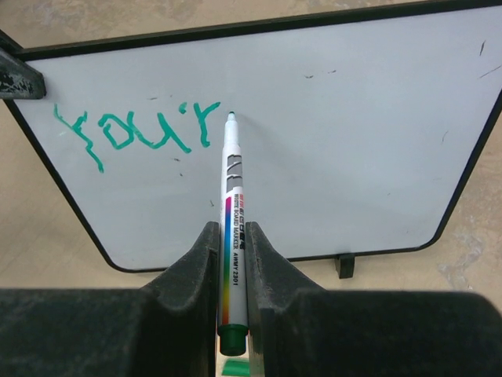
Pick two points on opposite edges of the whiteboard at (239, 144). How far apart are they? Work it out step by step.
True size ≈ 30.1 cm
Endpoints: (45, 164), (496, 119)
Size in pixels = √((496 - 45)² + (164 - 119)²) = 453 px
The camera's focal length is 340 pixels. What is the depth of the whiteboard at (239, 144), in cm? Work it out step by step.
Depth = focal length × true size / size in pixels = 340 × 30.1 / 453 = 22.6 cm
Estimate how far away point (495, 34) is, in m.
0.178
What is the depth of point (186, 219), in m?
0.277
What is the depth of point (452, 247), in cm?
33.1
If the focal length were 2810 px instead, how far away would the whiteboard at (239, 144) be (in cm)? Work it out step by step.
Depth = focal length × true size / size in pixels = 2810 × 30.1 / 453 = 186.7 cm
